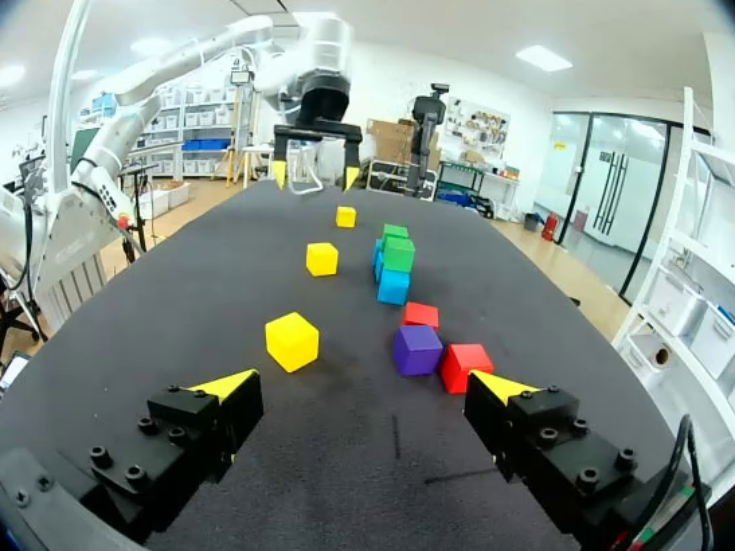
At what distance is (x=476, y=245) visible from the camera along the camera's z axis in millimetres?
549

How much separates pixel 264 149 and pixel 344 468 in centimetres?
245.4

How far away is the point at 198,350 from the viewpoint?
20.3 centimetres

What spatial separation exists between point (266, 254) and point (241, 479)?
29.8 centimetres

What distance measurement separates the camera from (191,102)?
11.655 ft

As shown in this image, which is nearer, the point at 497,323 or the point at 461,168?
the point at 497,323

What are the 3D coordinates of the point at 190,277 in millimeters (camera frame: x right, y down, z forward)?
(-211, 2, 292)

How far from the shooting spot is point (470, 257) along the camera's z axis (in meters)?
0.486

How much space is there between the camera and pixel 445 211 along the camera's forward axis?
763mm

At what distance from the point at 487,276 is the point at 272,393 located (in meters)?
0.365

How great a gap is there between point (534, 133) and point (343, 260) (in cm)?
537.6

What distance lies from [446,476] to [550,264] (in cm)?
364.2

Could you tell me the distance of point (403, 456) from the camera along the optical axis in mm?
156

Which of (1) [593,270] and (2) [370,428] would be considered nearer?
(2) [370,428]

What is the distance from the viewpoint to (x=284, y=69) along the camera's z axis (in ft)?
1.200

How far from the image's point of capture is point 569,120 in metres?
3.435

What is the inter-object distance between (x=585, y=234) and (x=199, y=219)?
4.690 metres

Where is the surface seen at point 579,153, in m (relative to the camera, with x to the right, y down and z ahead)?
(3.415, -1.973, 3.320)

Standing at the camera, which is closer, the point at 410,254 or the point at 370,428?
the point at 370,428

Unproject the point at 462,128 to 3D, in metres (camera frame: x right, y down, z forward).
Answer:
(1.595, -2.486, 4.138)

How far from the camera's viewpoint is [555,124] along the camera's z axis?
12.511 feet

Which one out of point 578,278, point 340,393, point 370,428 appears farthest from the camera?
point 578,278

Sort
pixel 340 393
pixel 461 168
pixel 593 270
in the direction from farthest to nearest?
pixel 461 168
pixel 593 270
pixel 340 393
